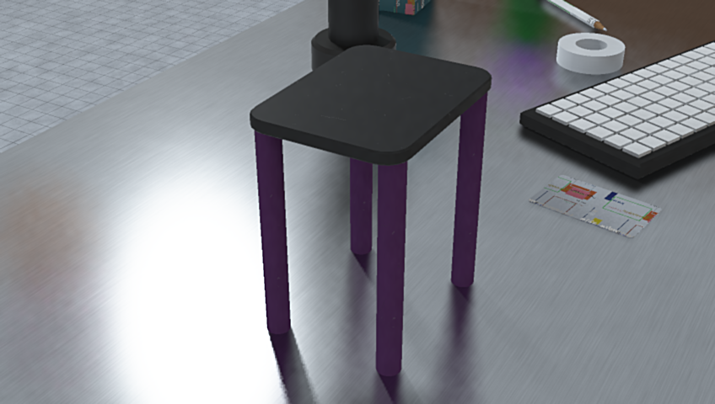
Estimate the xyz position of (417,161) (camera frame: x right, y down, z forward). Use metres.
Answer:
(0.050, -0.034, 0.786)

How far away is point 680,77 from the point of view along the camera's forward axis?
89.5cm

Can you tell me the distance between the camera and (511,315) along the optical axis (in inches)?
23.81

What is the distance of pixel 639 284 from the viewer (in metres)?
0.634

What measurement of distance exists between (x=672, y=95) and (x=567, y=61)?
125mm

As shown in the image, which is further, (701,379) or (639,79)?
(639,79)

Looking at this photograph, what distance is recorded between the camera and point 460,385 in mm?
547

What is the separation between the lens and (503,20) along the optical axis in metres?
1.081

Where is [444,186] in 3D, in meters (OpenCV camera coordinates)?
(0.069, -0.012, 0.749)

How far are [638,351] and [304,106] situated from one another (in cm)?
25.0

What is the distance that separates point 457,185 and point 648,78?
0.382 meters

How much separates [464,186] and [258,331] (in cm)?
15.7

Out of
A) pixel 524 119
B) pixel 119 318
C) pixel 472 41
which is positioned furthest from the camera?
pixel 472 41

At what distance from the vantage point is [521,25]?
1.066 m

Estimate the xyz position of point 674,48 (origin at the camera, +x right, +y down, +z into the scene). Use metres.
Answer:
(0.335, -0.163, 1.006)

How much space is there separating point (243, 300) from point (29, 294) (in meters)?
0.142

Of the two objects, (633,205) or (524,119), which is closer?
(633,205)

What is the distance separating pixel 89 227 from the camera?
69.6 cm

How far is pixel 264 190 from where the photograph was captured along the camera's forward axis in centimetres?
53.7

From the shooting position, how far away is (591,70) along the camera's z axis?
943 millimetres

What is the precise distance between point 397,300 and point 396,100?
11.2 cm

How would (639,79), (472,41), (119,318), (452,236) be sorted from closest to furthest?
(119,318) < (452,236) < (639,79) < (472,41)
